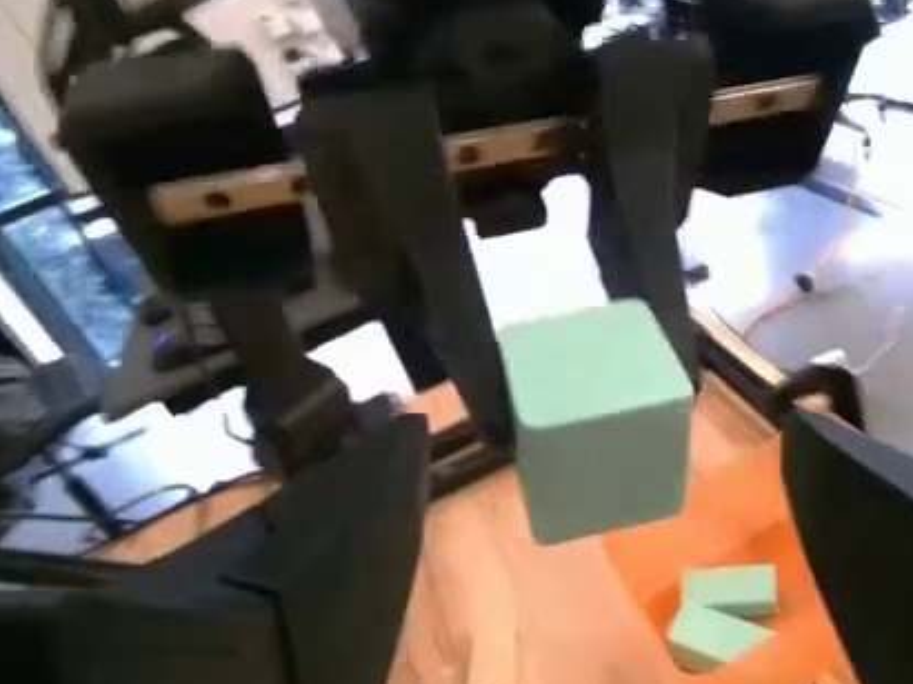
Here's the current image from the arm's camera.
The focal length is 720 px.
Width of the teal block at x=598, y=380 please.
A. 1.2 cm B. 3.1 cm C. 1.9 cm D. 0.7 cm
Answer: B.
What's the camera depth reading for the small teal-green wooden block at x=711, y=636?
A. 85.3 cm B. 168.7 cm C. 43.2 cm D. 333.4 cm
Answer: C.
